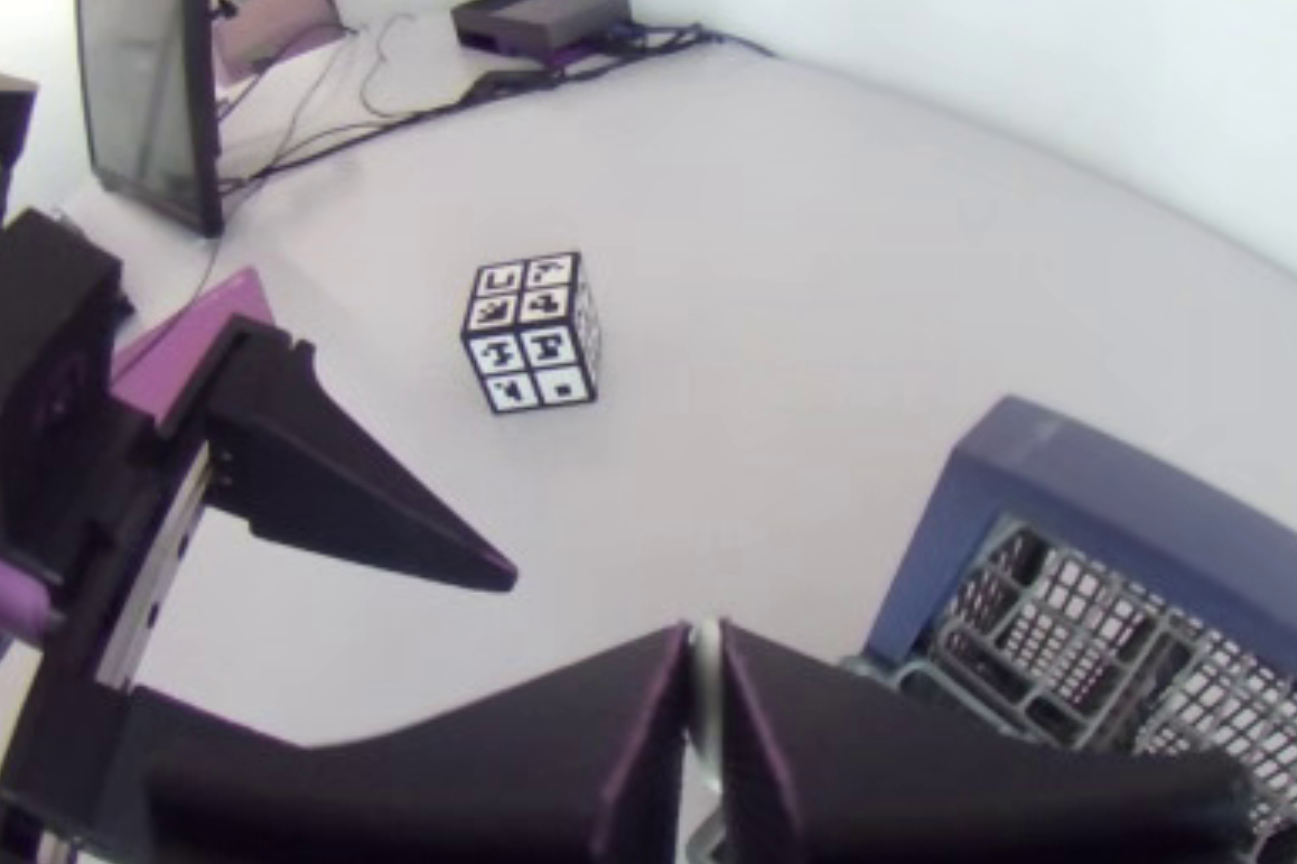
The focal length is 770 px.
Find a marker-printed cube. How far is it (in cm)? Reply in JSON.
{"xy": [529, 331], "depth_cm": 37.6}
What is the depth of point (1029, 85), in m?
0.542
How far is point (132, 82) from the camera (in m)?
0.618
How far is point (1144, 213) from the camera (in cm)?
49.3
